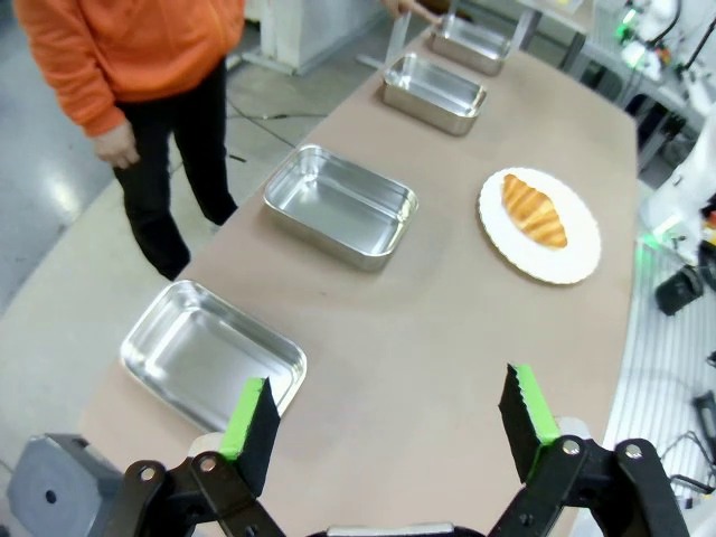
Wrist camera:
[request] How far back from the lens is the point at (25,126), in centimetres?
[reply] In this image, the depth of the point at (25,126) is roughly 172.5 cm.
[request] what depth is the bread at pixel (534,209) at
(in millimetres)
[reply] Seen from the camera, the bread at pixel (534,209) lies at a depth of 570 mm.
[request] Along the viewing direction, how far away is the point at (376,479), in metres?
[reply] The point at (376,479) has a depth from the camera of 0.410 m.
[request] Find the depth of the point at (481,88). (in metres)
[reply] The range from the camera to the point at (481,88) is 0.692 m.
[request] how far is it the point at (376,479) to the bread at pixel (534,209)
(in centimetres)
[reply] The vector from the point at (376,479) to the bread at pixel (534,209) has a length of 43.8 cm.
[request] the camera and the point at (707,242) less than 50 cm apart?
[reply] No.
